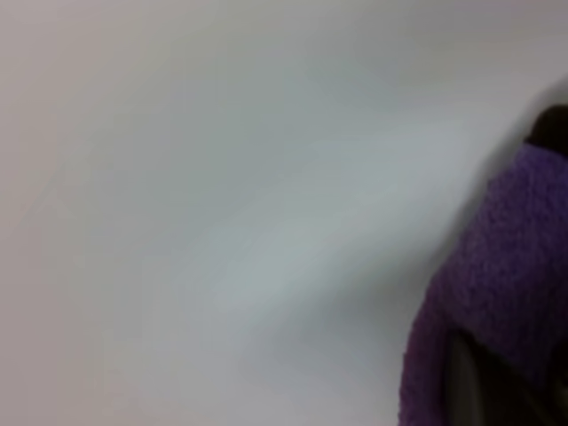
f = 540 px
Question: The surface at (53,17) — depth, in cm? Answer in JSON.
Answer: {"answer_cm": 15.4}

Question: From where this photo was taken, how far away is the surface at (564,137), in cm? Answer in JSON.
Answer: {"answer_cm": 12.6}

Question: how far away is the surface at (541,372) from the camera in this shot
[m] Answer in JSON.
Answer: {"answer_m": 0.113}

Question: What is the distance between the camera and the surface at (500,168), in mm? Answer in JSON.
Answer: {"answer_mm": 133}

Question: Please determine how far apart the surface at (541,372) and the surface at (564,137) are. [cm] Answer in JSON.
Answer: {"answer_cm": 5.4}

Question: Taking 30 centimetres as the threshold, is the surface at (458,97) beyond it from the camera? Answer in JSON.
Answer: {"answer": false}

